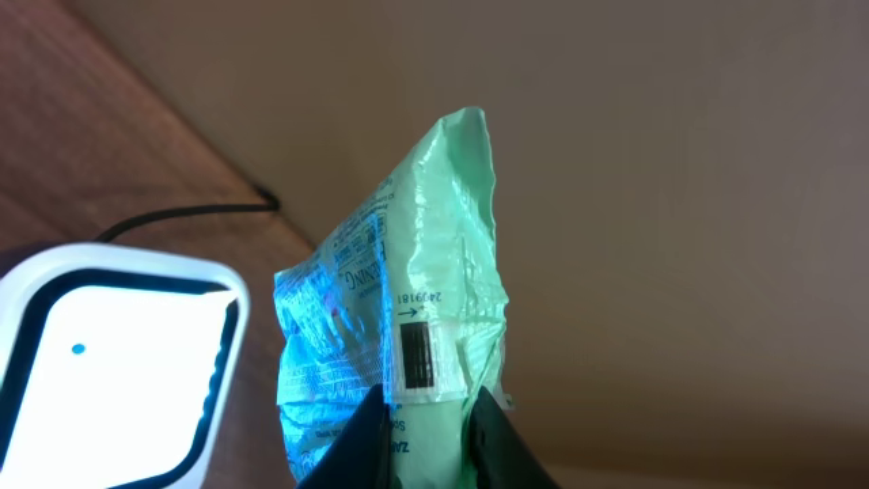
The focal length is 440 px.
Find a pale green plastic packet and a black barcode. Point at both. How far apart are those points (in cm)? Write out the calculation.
Pale green plastic packet: at (428, 258), depth: about 8.2 cm
Black barcode: at (418, 356), depth: about 7.7 cm
Difference across the image: about 1.7 cm
Depth difference = 8.2 - 7.7 = 0.5 cm
Distance = sqrt(difference across the image^2 + depth difference^2) = sqrt(1.7^2 + 0.5^2) = 1.8 cm
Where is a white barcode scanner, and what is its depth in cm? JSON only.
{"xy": [116, 366], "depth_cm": 15.1}
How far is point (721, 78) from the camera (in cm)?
18.7
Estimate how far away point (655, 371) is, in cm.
40.2
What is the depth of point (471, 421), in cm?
7.7
